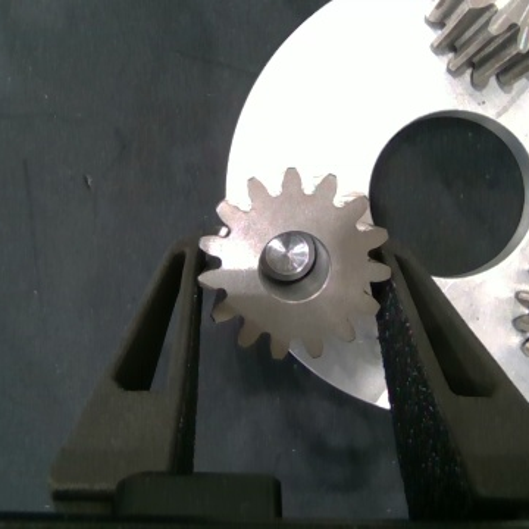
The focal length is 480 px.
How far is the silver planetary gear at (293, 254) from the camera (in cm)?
10.6
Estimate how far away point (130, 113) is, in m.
0.155
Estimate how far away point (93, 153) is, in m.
0.156
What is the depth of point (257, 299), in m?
0.104
